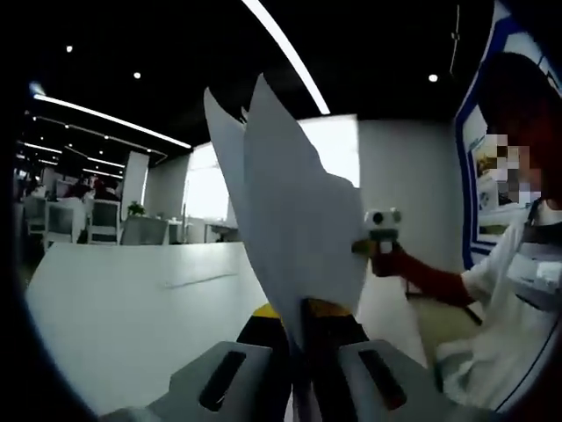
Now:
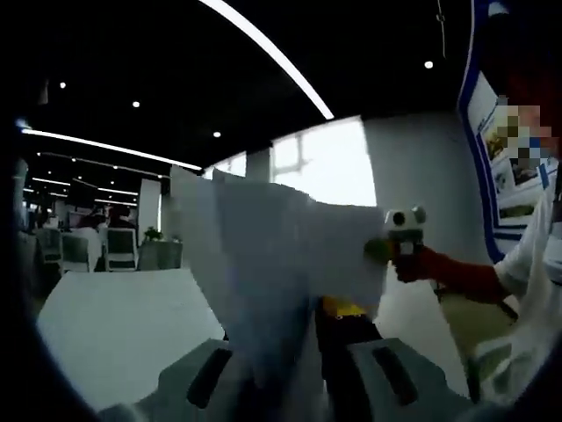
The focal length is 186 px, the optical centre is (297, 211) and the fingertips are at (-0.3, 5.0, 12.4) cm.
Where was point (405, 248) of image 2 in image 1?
[384, 247]
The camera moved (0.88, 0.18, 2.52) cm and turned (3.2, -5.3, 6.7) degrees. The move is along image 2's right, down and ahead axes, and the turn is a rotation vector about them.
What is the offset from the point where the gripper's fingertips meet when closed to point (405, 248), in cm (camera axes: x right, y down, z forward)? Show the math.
Same point in image 1: (384, 247)
Lens distortion: too large to triangulate
Depth by eye: about 29.4 cm
Right of the camera: about 19.7 cm
Down from the camera: about 6.7 cm
Offset = (right, down, depth) - fingertips = (19.7, 6.7, 29.4) - (-0.3, 5.0, 12.4) = (20.0, 1.7, 17.0) cm
Between the fingers? no
